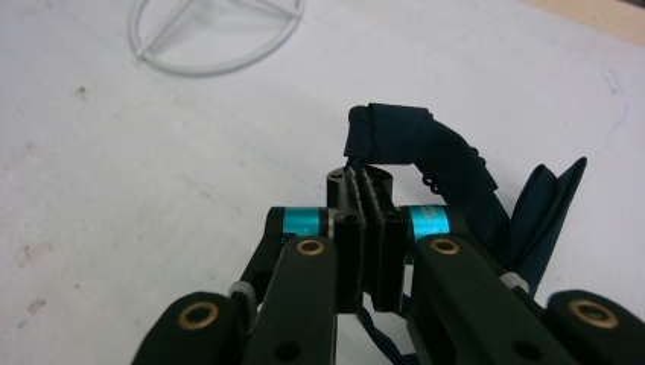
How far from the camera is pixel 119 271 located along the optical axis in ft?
0.573

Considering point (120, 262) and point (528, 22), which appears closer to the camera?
point (120, 262)

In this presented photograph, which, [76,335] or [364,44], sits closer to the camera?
[76,335]

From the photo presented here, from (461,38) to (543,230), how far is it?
0.141m

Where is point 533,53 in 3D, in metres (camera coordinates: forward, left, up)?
(0.214, -0.138, 0.084)

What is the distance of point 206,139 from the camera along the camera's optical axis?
0.207 metres

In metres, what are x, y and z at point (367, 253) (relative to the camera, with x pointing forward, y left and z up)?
(0.085, -0.012, -0.018)

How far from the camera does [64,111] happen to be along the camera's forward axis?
0.745 ft

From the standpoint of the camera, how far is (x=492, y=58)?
216mm

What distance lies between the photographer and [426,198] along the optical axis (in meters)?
0.178

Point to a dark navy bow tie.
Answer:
(426, 143)

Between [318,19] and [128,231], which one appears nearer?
[128,231]

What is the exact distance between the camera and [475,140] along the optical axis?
19.1 centimetres

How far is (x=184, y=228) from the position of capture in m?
0.182

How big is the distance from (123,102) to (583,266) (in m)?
0.286

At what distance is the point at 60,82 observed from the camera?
9.43 inches

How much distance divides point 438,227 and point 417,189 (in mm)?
102

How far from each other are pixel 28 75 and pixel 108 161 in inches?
4.56
